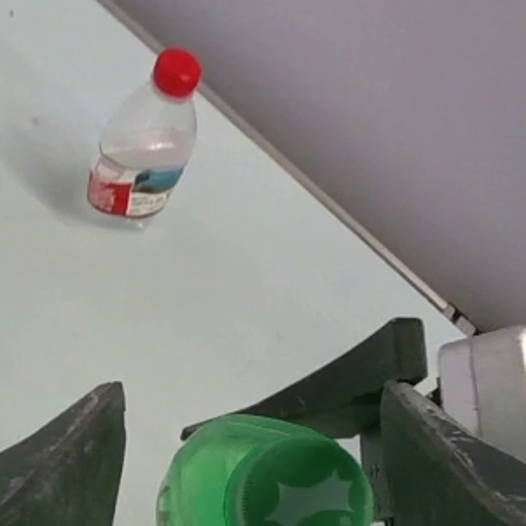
Q: Going from the top of the image toward the bottom, which do you get to later: the red cap at [175, 69] or the green bottle at [264, 502]?
A: the green bottle
Q: Pushing the red cap at [175, 69] away from the green bottle at [264, 502]: right or left, camera view?
A: left
Q: Name the side of the green bottle at [264, 502] where the red cap at [175, 69] isn't, left or right.
A: right
Q: If the robot must leave behind whichever item appears nearer the top of the photo, which of the green bottle at [264, 502] or the red cap at [175, 69] does it take?
A: the green bottle
